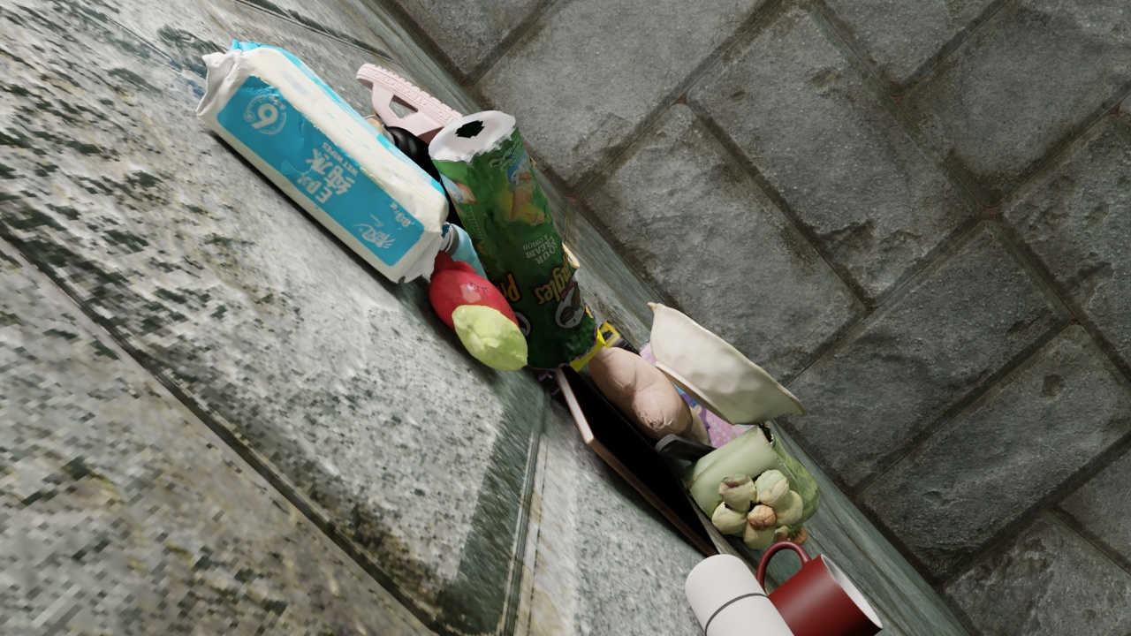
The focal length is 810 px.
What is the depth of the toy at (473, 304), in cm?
63.0
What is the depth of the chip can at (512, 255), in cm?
66.8
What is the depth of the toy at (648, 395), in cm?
95.6
